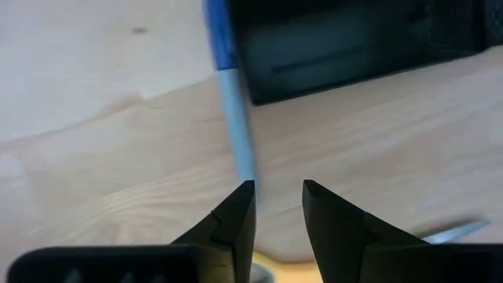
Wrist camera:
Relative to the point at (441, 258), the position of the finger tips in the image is higher.
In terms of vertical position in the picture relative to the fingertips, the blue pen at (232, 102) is further up.
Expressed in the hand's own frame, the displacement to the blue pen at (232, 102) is 2.3 cm to the left, 2.8 cm up and 5.0 cm forward.
